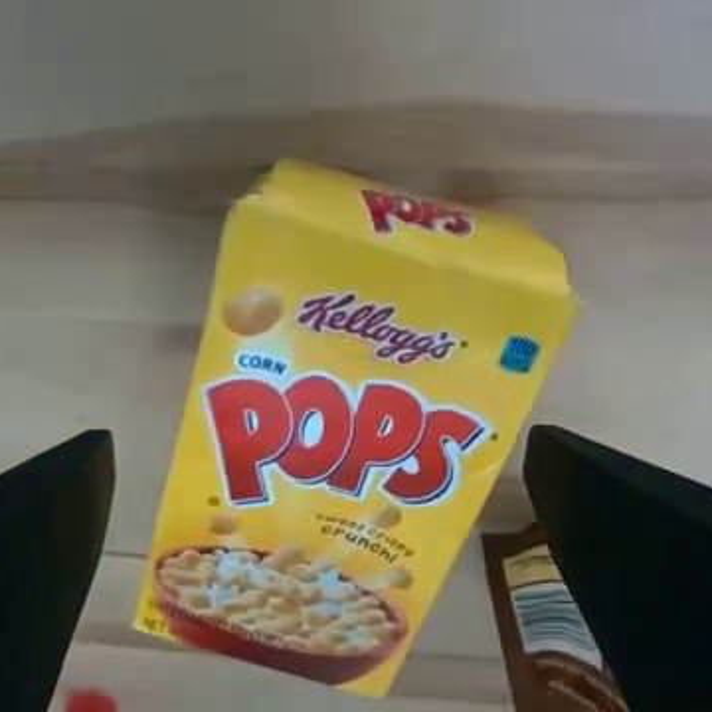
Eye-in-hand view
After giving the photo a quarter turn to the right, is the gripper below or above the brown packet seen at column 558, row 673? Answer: above
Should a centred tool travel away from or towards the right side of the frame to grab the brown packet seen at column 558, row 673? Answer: towards
